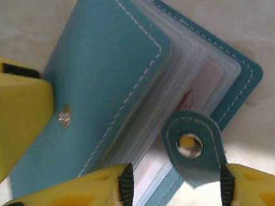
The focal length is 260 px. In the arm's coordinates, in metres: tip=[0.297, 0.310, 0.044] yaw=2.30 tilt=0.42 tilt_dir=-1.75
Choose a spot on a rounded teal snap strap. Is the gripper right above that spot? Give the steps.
Rounded teal snap strap: pixel (192, 145)
Spot straight below the gripper: (182, 165)
Error right in the image ≈ 0.004 m
Error up in the image ≈ 0.009 m
Image right, in the arm's axes = (cos(yaw), sin(yaw)) = (cos(2.30), sin(2.30)) = (-0.666, 0.746)
Image up, in the arm's axes = (-sin(yaw), cos(yaw)) = (-0.746, -0.666)
Move = error right * image right + error up * image up = 0.004 * (-0.666, 0.746) + 0.009 * (-0.746, -0.666) = (-0.009, -0.003) m
New position = tip + move = (0.297, 0.310) + (-0.009, -0.003) = (0.288, 0.307) m
Length of the move = sqrt((-0.009)^2 + (-0.003)^2) = 0.009 m
Lined up (within 0.02 m)? 0.009 < 0.02, so yes
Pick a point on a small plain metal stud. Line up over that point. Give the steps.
Small plain metal stud: pixel (65, 114)
Spot straight below the gripper: (182, 165)
Error right in the image ≈ -0.046 m
Error up in the image ≈ 0.020 m
Image right, in the arm's axes = (cos(yaw), sin(yaw)) = (cos(2.30), sin(2.30)) = (-0.666, 0.746)
Image up, in the arm's axes = (-sin(yaw), cos(yaw)) = (-0.746, -0.666)
Move = error right * image right + error up * image up = -0.046 * (-0.666, 0.746) + 0.020 * (-0.746, -0.666) = (0.016, -0.048) m
New position = tip + move = (0.297, 0.310) + (0.016, -0.048) = (0.313, 0.262) m
Length of the move = sqrt(0.016^2 + (-0.048)^2) = 0.051 m
Already lined up (within 0.02 m)? 0.051 >= 0.02, so no
